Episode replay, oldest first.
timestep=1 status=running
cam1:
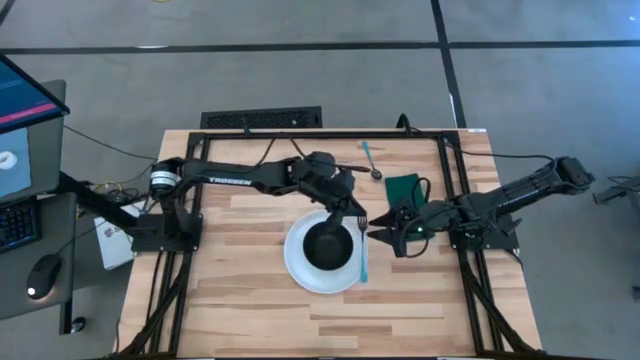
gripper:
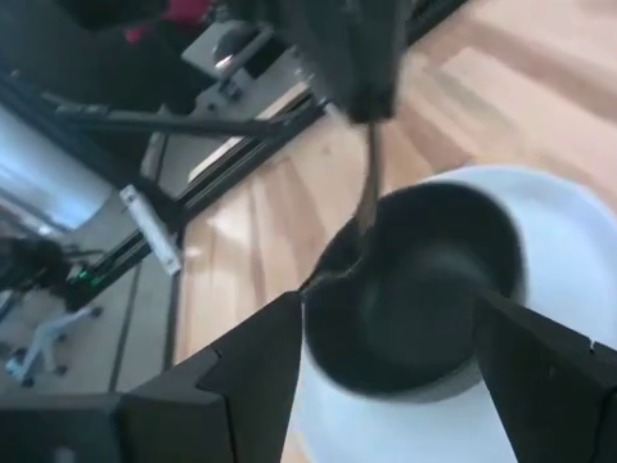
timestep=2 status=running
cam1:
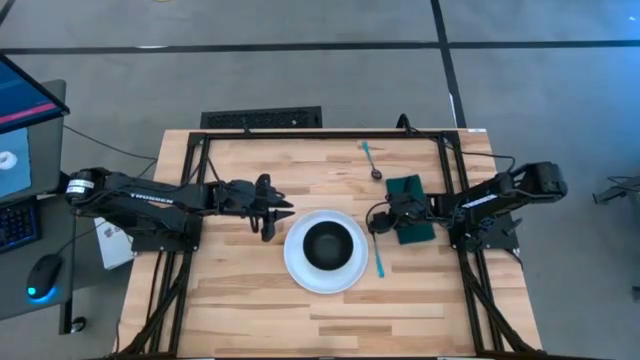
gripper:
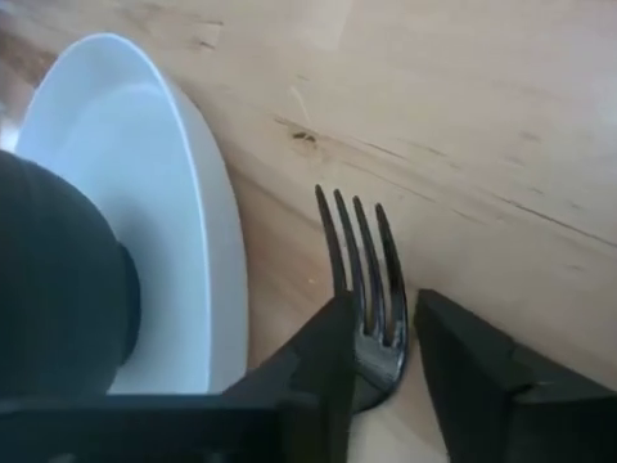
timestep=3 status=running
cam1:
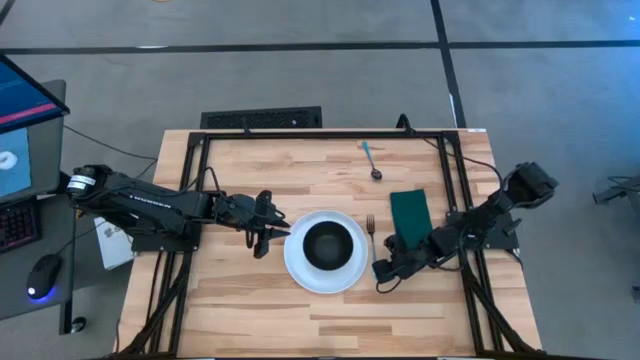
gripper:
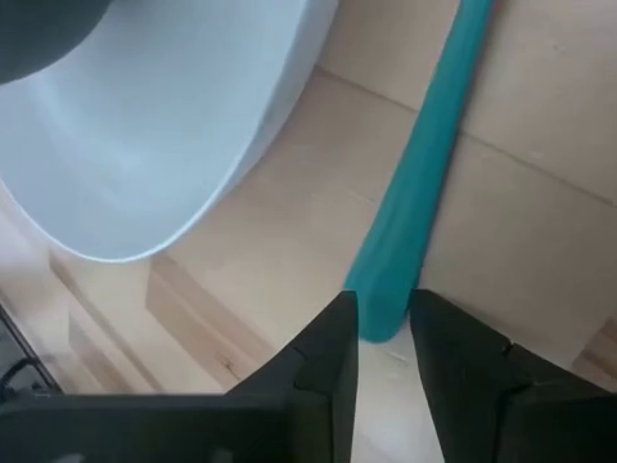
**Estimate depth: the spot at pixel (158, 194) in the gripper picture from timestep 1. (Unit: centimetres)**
68.5 centimeters

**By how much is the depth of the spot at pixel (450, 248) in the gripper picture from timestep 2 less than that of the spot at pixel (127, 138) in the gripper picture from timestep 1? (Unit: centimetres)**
54.2 centimeters

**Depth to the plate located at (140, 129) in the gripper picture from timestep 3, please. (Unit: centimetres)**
16.1 centimeters

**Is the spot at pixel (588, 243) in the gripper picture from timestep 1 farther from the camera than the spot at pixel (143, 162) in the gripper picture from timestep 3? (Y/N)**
Y

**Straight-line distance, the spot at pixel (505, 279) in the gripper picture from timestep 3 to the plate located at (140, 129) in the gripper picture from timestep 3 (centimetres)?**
13.6 centimeters

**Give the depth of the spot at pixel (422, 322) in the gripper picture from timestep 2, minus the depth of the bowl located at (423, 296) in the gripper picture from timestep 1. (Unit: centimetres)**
-21.3 centimeters

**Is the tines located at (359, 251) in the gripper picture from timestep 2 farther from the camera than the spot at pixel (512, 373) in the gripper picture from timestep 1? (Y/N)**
Y

